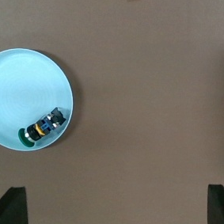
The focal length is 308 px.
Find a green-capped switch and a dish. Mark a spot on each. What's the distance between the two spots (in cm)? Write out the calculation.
Green-capped switch: at (43, 127), depth ≈ 52.3 cm
Dish: at (9, 81), depth ≈ 55.6 cm
Gap in the image plane ≈ 10.5 cm
Depth gap = 55.6 - 52.3 = 3.3 cm
Straight-line distance = sqrt(gap in the image plane^2 + depth gap^2) = sqrt(10.5^2 + 3.3^2) = 11.0 cm
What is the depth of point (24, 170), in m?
0.578
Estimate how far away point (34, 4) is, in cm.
53.6
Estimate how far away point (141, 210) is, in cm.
57.2
